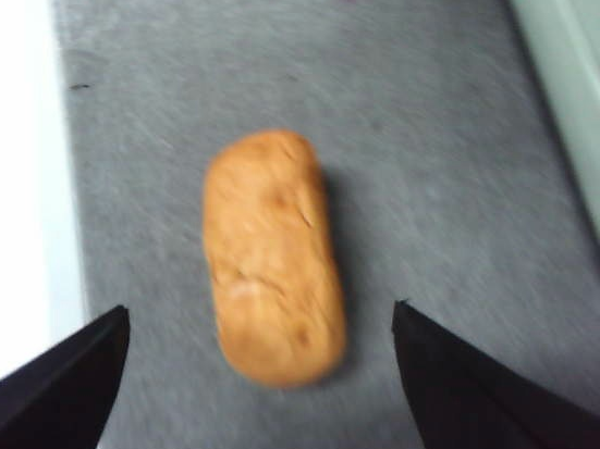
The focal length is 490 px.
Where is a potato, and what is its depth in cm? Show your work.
Pixel: (274, 254)
Edge pixels: (251, 135), (291, 386)
Size in the image = sqrt((291 - 251)^2 + (386 - 135)^2) = 254 px
Actual size: about 9.4 cm
Distance = focal length * actual size / size in the image = 490 * 9.4 / 254 = 18.1 cm
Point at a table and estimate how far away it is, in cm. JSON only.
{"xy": [426, 84], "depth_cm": 23.9}
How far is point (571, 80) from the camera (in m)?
0.19
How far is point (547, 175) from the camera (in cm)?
22.5
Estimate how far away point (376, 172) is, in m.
0.23
